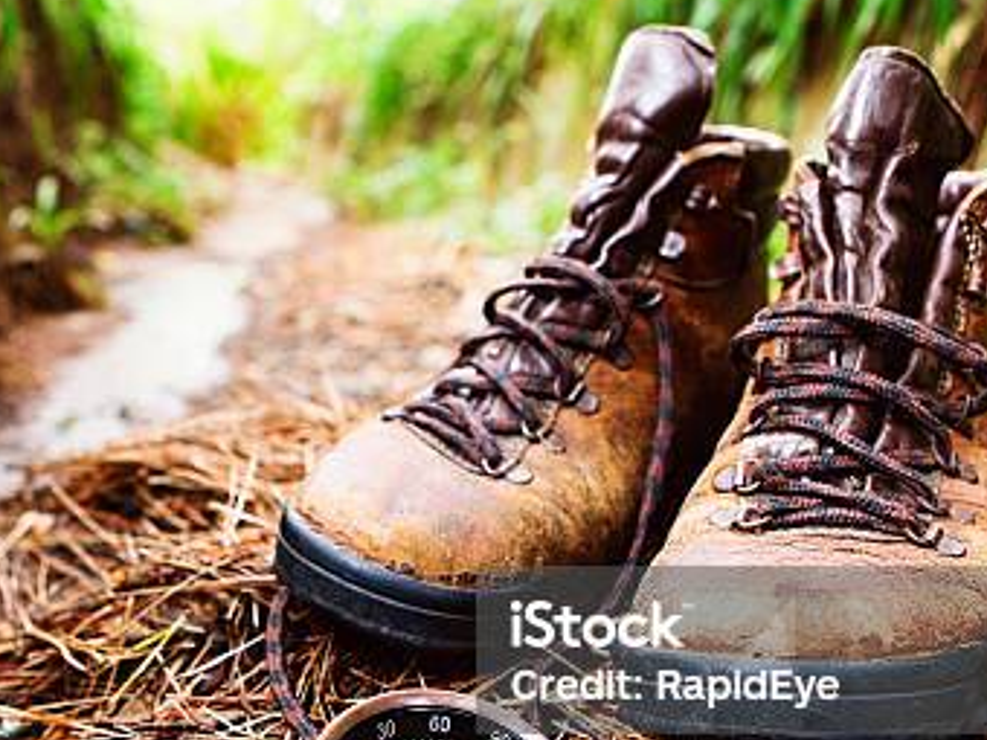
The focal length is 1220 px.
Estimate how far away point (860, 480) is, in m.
0.32
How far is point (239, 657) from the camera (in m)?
0.35
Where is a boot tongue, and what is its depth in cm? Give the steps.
Pixel: (622, 175)
Edge pixels: (500, 425), (692, 30)
Apparent span = sqrt((692 - 500)**2 + (425 - 30)**2) = 439 px
Physical span ~ 13.7 cm
Distance from the camera = focal length * physical span / apparent span = 1220 * 13.7 / 439 = 38.1 cm
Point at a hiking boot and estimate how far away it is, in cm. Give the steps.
Pixel: (872, 445)
Edge pixels: (825, 735), (930, 74)
Apparent span = sqrt((930 - 825)**2 + (735 - 74)**2) = 669 px
Physical span ~ 17.8 cm
Distance from the camera = focal length * physical span / apparent span = 1220 * 17.8 / 669 = 32.5 cm
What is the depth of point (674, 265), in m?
0.38
